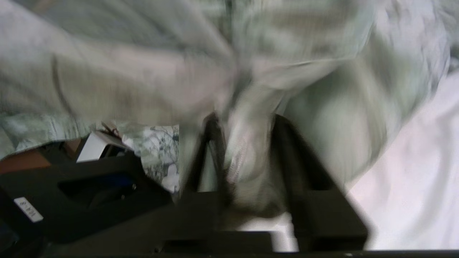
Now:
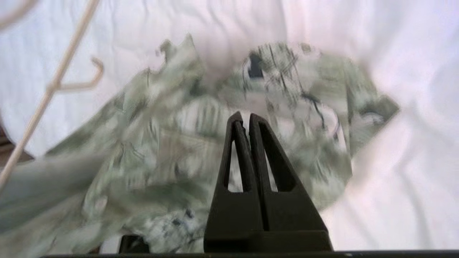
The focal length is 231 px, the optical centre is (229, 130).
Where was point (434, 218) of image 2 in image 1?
[452, 180]
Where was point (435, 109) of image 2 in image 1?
out of view
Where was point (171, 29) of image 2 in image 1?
out of view
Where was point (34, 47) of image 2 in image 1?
out of view
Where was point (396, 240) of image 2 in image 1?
[404, 195]
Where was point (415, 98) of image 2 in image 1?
out of view
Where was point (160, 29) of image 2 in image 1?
out of view
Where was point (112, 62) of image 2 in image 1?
out of view
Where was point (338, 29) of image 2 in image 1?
out of view
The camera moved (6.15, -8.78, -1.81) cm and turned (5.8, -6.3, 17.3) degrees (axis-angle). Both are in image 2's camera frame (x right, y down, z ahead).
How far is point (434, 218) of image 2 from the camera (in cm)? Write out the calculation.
Same point in image 1: (452, 180)
Lens distortion: too large to triangulate
Depth by eye ≈ 22.3 cm
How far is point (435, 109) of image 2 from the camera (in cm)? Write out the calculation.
Same point in image 1: out of view, so can't triangulate
Depth by eye ≈ 19.6 cm
